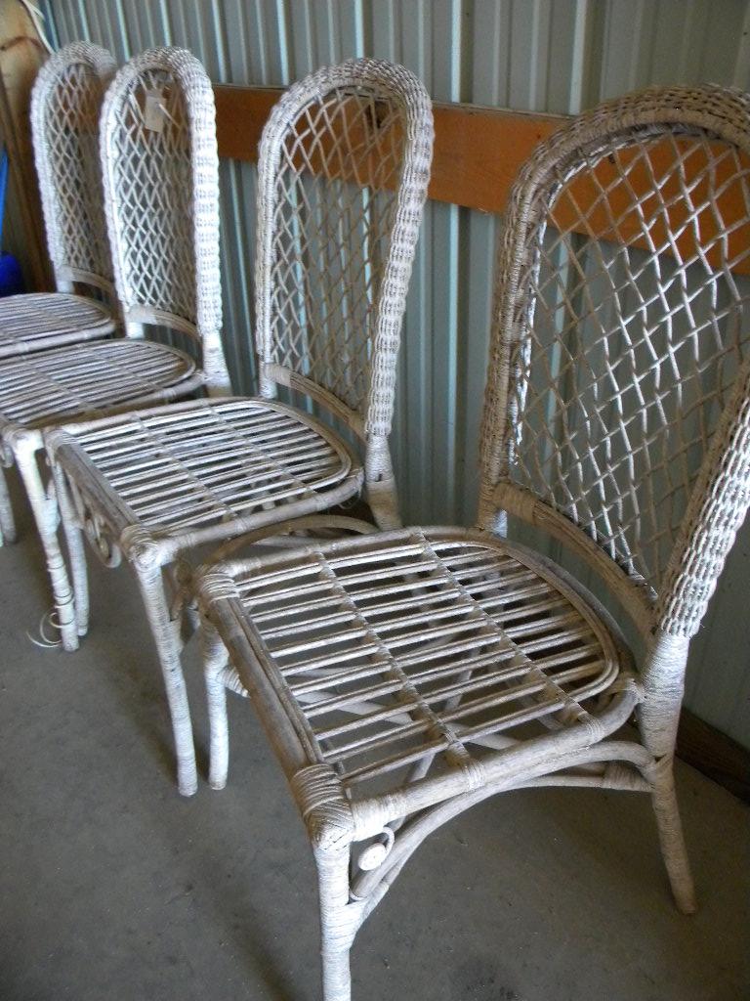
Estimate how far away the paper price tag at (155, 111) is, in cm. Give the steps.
Edges: (157, 90), (152, 131)
True size: about 8.7 cm
Size in the image = sqrt((157 - 152)^2 + (131 - 90)^2) = 41 px
Focal length: about 840 px
Depth = focal length * true size / size in the image = 840 * 8.7 / 41 = 178.2 cm
